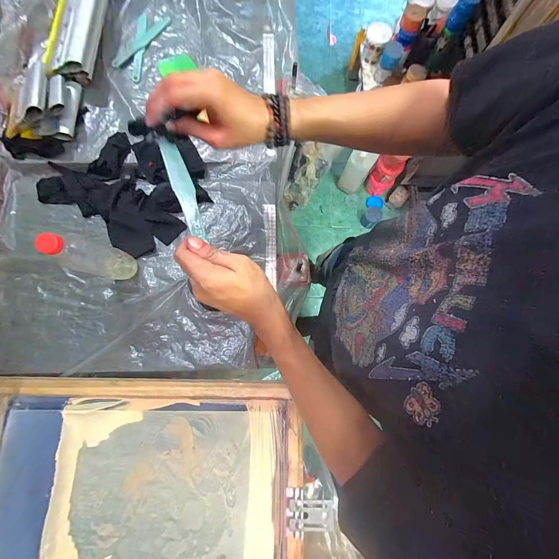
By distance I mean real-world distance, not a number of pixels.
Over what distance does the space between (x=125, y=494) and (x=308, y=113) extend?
76.5 cm

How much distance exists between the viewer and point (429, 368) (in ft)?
0.674

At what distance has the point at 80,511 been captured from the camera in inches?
21.69

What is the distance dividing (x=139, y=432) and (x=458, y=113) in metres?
0.767

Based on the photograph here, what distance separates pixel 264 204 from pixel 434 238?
48.1 centimetres

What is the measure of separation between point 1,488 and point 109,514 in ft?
0.708

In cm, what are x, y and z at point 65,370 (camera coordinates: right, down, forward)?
(-46.8, 20.0, 59.9)

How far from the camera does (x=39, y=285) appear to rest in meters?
0.631

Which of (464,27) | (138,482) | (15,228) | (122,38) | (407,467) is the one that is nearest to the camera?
(407,467)

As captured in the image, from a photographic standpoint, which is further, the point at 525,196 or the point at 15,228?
the point at 15,228

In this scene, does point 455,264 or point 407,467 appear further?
point 407,467

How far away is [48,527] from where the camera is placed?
21.33 inches

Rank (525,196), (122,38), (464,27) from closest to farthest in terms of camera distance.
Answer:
1. (525,196)
2. (122,38)
3. (464,27)

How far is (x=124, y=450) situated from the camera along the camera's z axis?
1.873ft

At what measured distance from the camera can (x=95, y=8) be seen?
0.724 m

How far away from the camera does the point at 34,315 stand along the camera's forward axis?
0.619 m

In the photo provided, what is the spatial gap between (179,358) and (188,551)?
0.371 meters

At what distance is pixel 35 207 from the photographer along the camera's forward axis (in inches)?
26.56

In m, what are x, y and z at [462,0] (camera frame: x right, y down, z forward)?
(0.820, -1.246, 1.226)

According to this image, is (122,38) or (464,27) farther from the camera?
(464,27)

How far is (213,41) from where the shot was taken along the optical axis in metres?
0.765

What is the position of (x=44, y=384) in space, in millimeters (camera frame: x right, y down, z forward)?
(-478, 214, 558)

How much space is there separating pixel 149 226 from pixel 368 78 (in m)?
1.492
